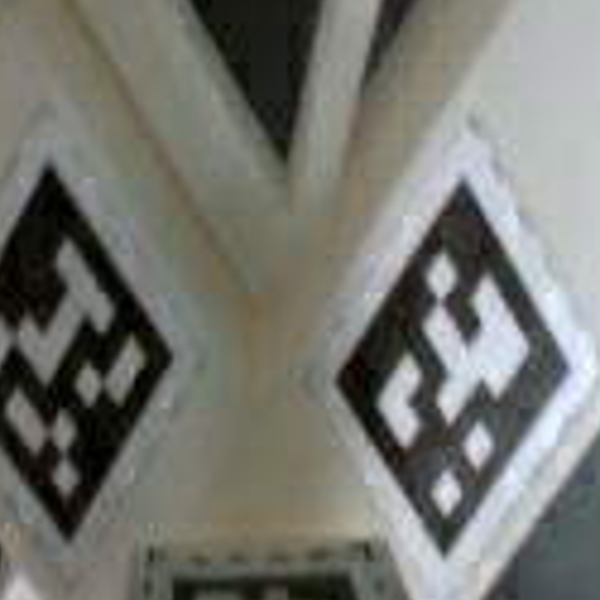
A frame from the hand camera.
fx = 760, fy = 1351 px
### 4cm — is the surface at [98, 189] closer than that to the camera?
No.

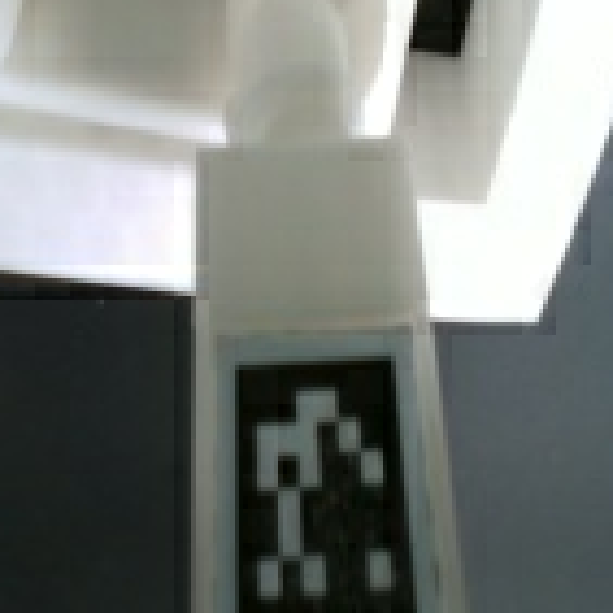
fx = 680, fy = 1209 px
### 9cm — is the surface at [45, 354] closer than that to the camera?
No.

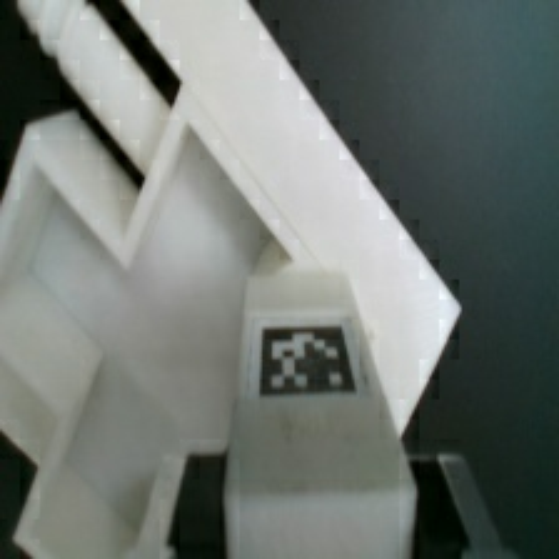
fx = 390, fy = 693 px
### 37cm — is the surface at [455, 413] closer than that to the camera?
Yes.

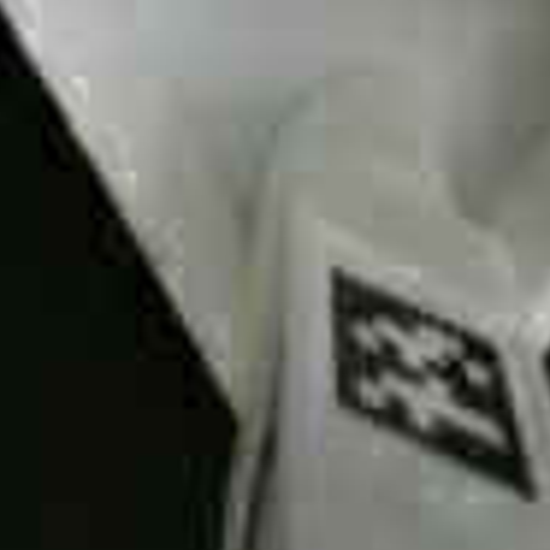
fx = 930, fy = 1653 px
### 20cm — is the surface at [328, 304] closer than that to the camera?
Yes.

